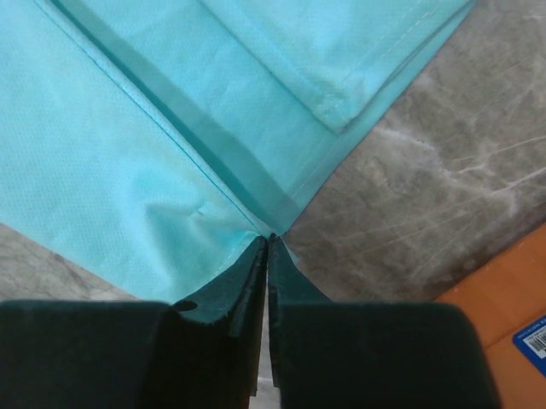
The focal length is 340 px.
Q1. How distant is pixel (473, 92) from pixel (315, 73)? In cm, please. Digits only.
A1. 8.3

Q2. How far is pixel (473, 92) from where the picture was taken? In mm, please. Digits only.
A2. 161

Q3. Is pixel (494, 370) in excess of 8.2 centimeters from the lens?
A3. Yes.

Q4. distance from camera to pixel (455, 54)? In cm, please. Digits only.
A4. 15.2

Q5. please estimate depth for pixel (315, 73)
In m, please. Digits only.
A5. 0.136

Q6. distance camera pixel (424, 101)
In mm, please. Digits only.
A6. 160

